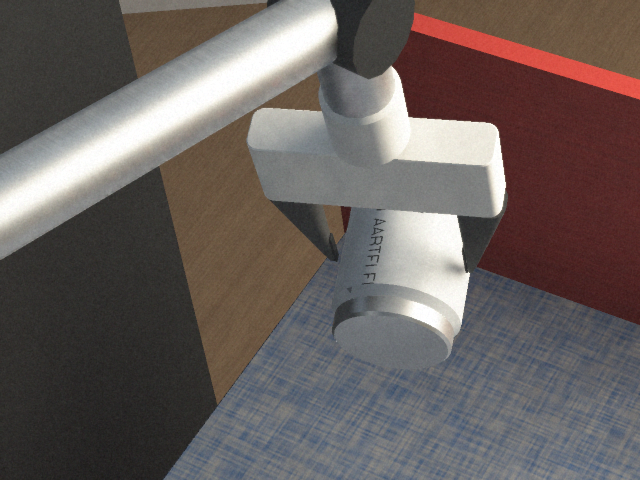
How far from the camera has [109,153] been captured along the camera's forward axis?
859 millimetres

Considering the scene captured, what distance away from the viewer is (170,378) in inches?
80.49

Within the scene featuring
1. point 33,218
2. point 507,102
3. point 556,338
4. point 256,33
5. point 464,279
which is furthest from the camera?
point 556,338

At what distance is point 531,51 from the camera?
4.815ft

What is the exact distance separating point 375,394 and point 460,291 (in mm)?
410

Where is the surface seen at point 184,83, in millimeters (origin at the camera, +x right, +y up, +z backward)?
(-65, 75, -893)

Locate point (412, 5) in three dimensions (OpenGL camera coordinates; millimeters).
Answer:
(49, 124, -982)

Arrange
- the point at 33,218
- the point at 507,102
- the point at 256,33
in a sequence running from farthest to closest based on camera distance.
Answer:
1. the point at 507,102
2. the point at 256,33
3. the point at 33,218

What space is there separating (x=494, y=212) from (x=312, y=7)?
0.22m

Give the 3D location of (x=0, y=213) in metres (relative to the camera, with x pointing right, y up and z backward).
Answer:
(-0.141, 0.012, -0.820)

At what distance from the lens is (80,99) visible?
171.1 centimetres

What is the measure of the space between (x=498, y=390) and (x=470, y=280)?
0.418 ft

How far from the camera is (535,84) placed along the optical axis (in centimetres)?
146.8

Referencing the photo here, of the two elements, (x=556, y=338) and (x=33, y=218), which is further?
(x=556, y=338)

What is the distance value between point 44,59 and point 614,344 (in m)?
0.56

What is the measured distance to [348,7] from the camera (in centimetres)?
95.1

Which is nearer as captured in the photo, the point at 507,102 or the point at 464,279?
the point at 464,279

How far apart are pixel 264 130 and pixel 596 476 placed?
55.2cm

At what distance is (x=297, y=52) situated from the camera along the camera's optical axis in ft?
3.07

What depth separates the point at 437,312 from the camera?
3.864ft

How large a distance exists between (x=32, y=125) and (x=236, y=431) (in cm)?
33.3

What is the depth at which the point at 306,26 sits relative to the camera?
0.94 m

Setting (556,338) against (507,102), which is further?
(556,338)
